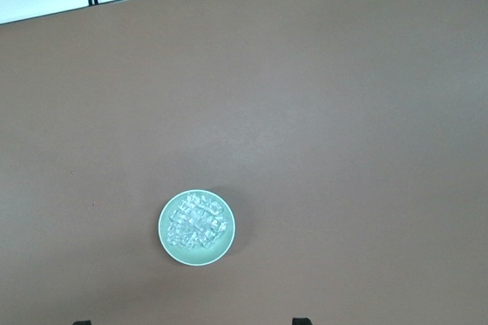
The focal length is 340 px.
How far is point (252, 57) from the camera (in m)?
0.62
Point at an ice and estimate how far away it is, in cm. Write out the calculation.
Pixel: (196, 223)
Edges: (170, 213), (224, 231)
Apparent span = sqrt((224 - 170)^2 + (231 - 213)^2) = 57 px
True span: about 10.3 cm
Distance = focal length * true span / apparent span = 340 * 10.3 / 57 = 61.4 cm
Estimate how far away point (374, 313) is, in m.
0.66
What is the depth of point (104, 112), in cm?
62.4
